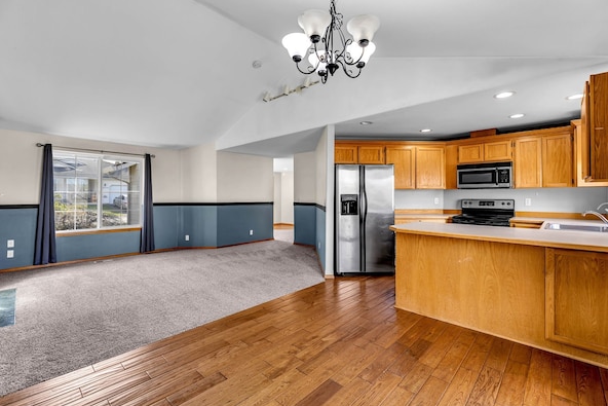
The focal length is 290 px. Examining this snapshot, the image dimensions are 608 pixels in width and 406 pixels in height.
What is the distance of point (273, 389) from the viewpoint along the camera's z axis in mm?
1758

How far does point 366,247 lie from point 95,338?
3.25 meters

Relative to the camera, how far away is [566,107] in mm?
3365

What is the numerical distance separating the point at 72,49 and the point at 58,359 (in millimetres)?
3173

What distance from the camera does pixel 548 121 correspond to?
399cm

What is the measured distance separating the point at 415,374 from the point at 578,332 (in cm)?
128

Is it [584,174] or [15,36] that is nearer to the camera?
[584,174]

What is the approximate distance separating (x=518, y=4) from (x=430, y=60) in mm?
1550

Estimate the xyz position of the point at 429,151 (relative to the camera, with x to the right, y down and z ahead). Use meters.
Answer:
(2.16, -0.88, 4.87)

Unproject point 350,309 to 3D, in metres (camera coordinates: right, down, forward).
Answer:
(0.48, 1.10, 2.95)

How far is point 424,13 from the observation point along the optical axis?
1.83 metres

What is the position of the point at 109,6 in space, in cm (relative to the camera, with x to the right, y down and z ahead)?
(-193, -195, 291)

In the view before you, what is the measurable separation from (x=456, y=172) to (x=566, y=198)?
1487 millimetres

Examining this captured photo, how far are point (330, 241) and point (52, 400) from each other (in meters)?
3.17

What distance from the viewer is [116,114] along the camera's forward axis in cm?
470

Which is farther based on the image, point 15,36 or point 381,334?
point 15,36

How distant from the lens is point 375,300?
3.22 meters

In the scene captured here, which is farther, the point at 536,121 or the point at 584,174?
the point at 536,121

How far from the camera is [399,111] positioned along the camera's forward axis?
3492mm

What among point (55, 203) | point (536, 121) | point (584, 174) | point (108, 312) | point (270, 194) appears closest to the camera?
point (584, 174)

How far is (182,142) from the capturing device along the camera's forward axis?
620 centimetres

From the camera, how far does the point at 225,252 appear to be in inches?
241

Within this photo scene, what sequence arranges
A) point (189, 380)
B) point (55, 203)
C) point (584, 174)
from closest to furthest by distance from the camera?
point (189, 380), point (584, 174), point (55, 203)
